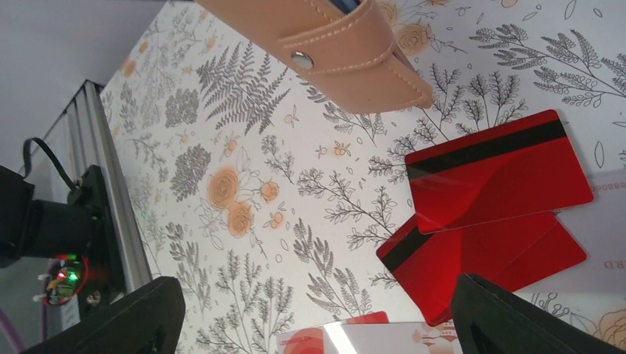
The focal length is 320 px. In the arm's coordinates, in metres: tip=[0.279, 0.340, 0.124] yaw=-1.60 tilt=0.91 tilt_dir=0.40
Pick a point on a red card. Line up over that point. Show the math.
Red card: at (503, 173)
Going straight down, the gripper lands at: (414, 295)
Error right in the image ~ 0.057 m
Error up in the image ~ 0.064 m
Image right, in the arm's axes = (cos(yaw), sin(yaw)) = (cos(-1.60), sin(-1.60)) = (-0.029, -1.000)
Image up, in the arm's axes = (-sin(yaw), cos(yaw)) = (1.000, -0.029)
Move = error right * image right + error up * image up = 0.057 * (-0.029, -1.000) + 0.064 * (1.000, -0.029) = (0.062, -0.059) m
New position = tip + move = (0.279, 0.340) + (0.062, -0.059) = (0.341, 0.281) m
Length of the move = sqrt(0.062**2 + (-0.059)**2) = 0.086 m
Already lined up (within 0.02 m)? 0.086 >= 0.02, so no
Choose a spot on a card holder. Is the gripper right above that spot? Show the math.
Card holder: at (337, 48)
Going straight down, the gripper lands at: (414, 295)
Error right in the image ~ 0.010 m (as if seen from straight overhead; perspective puts the point's pixel left of the landing spot)
Error up in the image ~ 0.084 m
Image right, in the arm's axes = (cos(yaw), sin(yaw)) = (cos(-1.60), sin(-1.60)) = (-0.029, -1.000)
Image up, in the arm's axes = (-sin(yaw), cos(yaw)) = (1.000, -0.029)
Move = error right * image right + error up * image up = 0.010 * (-0.029, -1.000) + 0.084 * (1.000, -0.029) = (0.084, -0.012) m
New position = tip + move = (0.279, 0.340) + (0.084, -0.012) = (0.363, 0.328) m
Length of the move = sqrt(0.084**2 + (-0.012)**2) = 0.085 m
Lined up (within 0.02 m)? 0.085 >= 0.02, so no
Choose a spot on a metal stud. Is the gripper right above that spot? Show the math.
Metal stud: at (303, 60)
Going straight down, the gripper lands at: (414, 295)
Error right in the image ~ -0.007 m
Error up in the image ~ 0.088 m
Image right, in the arm's axes = (cos(yaw), sin(yaw)) = (cos(-1.60), sin(-1.60)) = (-0.029, -1.000)
Image up, in the arm's axes = (-sin(yaw), cos(yaw)) = (1.000, -0.029)
Move = error right * image right + error up * image up = -0.007 * (-0.029, -1.000) + 0.088 * (1.000, -0.029) = (0.088, 0.004) m
New position = tip + move = (0.279, 0.340) + (0.088, 0.004) = (0.367, 0.344) m
Length of the move = sqrt(0.088**2 + 0.004**2) = 0.088 m
Lined up (within 0.02 m)? 0.088 >= 0.02, so no
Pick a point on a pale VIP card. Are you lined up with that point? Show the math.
Pale VIP card: at (594, 221)
Going straight down, the gripper lands at: (414, 295)
Error right in the image ~ 0.091 m
Error up in the image ~ 0.034 m
Image right, in the arm's axes = (cos(yaw), sin(yaw)) = (cos(-1.60), sin(-1.60)) = (-0.029, -1.000)
Image up, in the arm's axes = (-sin(yaw), cos(yaw)) = (1.000, -0.029)
Move = error right * image right + error up * image up = 0.091 * (-0.029, -1.000) + 0.034 * (1.000, -0.029) = (0.031, -0.092) m
New position = tip + move = (0.279, 0.340) + (0.031, -0.092) = (0.310, 0.248) m
Length of the move = sqrt(0.031**2 + (-0.092)**2) = 0.097 m
Lined up (within 0.02 m)? 0.097 >= 0.02, so no
